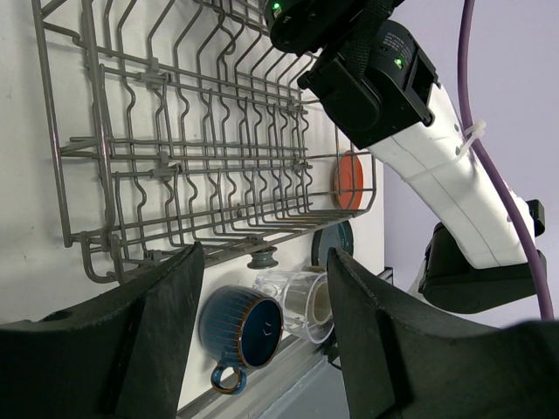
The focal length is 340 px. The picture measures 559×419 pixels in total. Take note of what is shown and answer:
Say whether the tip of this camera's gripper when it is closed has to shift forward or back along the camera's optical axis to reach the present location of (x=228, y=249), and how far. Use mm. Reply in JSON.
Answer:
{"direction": "forward", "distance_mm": 131}

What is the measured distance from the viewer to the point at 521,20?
0.71 m

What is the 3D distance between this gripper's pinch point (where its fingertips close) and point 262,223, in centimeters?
29.7

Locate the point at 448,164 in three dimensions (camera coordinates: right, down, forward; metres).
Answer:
(0.132, -0.037, 0.263)

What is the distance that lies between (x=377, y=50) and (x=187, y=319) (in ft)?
0.67

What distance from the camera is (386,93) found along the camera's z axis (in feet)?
0.75

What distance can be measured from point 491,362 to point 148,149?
0.31 m

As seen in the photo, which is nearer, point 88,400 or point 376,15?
point 88,400

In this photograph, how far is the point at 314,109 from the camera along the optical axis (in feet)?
1.83

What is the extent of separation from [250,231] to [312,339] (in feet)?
0.47

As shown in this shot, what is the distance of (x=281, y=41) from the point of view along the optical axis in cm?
23.6

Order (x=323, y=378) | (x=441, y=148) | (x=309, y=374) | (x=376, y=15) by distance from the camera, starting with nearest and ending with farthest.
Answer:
(x=376, y=15), (x=441, y=148), (x=309, y=374), (x=323, y=378)

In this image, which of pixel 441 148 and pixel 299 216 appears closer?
pixel 441 148

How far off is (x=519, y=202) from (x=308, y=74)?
22.2cm

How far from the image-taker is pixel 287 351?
508mm

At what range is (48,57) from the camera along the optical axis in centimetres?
24.1

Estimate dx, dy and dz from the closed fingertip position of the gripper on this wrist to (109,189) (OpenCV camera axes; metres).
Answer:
(-0.087, -0.030, 0.038)

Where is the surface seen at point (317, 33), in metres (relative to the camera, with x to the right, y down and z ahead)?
(0.026, -0.119, 0.227)

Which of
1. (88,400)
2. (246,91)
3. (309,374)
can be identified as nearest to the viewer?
(88,400)

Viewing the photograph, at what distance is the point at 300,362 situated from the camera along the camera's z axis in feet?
1.76

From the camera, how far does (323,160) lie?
0.58 meters

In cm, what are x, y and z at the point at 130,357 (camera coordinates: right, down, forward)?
(-3.4, 3.4, 7.9)

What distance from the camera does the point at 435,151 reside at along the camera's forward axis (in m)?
0.26

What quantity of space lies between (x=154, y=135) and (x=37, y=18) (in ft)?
0.37

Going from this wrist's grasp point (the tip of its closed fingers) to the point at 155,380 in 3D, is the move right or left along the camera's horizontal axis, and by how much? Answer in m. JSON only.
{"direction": "left", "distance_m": 0.028}

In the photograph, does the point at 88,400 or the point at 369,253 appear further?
the point at 369,253

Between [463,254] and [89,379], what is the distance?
0.36 meters
